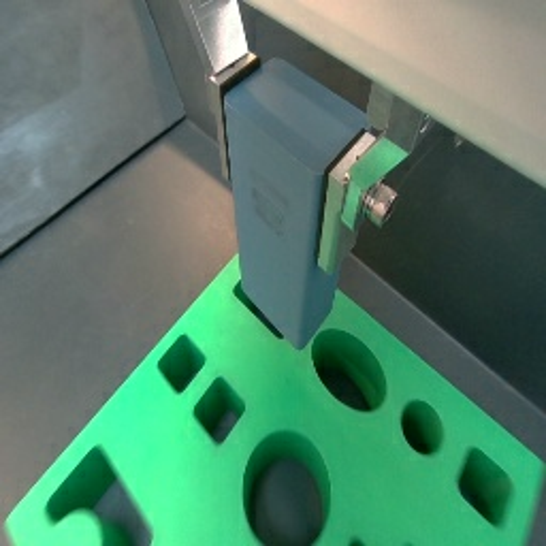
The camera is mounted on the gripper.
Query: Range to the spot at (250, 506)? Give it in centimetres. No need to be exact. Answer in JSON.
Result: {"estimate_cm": 23}
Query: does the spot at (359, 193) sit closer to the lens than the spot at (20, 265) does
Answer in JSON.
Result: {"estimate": true}
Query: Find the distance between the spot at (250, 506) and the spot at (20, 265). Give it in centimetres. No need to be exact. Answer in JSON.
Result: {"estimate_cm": 30}
